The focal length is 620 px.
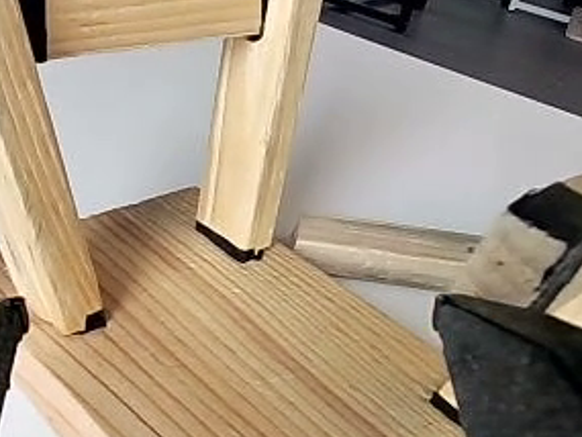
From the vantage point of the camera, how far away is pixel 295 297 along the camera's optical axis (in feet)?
0.877

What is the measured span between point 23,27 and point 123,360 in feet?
0.373

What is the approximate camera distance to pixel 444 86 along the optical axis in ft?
2.026

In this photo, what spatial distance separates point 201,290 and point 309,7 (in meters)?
0.117

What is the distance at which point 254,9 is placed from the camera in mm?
228

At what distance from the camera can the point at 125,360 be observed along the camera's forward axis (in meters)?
0.213

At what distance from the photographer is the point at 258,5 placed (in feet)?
0.750

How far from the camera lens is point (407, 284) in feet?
1.087

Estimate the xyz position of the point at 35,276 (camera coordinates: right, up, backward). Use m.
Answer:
(-0.088, -0.020, -0.204)

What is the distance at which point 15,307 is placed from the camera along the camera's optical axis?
0.304ft

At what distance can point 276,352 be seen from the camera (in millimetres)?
236

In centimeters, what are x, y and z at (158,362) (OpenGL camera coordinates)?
(-4.8, -5.2, -21.7)

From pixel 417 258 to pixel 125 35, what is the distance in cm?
18.9

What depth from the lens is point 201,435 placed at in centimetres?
19.4

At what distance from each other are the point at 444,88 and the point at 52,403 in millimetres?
506

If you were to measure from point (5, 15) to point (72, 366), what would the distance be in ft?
0.372

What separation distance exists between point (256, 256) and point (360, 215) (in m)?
0.123

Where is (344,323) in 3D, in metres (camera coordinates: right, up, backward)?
(0.022, -0.044, -0.260)
